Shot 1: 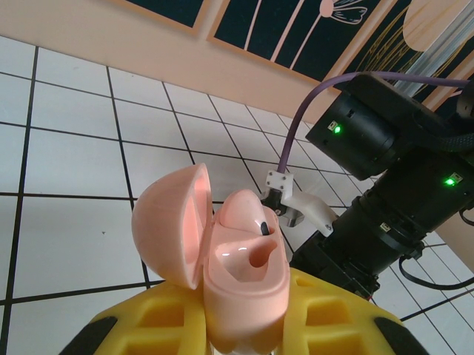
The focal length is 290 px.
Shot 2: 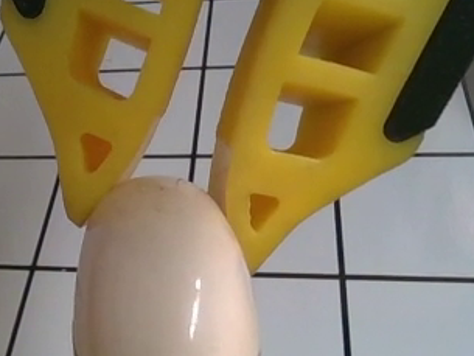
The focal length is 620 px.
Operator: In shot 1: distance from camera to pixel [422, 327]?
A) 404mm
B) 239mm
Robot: A)
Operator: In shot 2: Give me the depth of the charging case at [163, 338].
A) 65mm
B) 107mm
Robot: A)
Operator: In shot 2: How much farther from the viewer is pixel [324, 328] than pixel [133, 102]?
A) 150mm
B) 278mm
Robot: B)
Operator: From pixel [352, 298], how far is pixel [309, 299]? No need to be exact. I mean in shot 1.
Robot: 10mm.
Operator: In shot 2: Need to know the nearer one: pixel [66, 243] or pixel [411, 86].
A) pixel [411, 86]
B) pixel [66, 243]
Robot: A)
